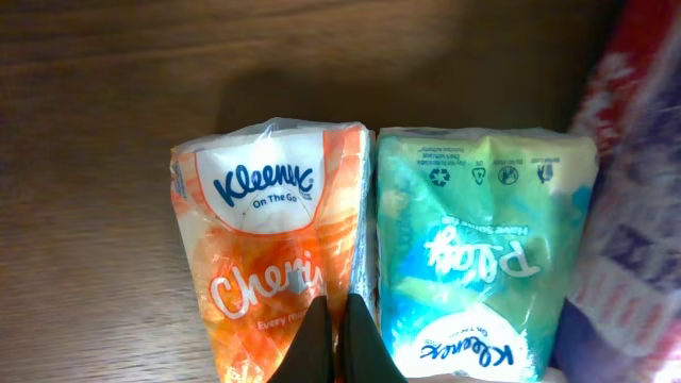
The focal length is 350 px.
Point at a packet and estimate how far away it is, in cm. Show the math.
Pixel: (270, 187)
Edges: (185, 250), (365, 250)
Size in pixels = 365 − 185 = 180 px
Physical size ≈ 4.9 cm
Distance from the camera = focal length × physical size ÷ size in pixels = 350 × 4.9 ÷ 180 = 9.5 cm
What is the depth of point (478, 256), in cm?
9.3
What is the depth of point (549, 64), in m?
0.104
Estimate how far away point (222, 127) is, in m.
0.109
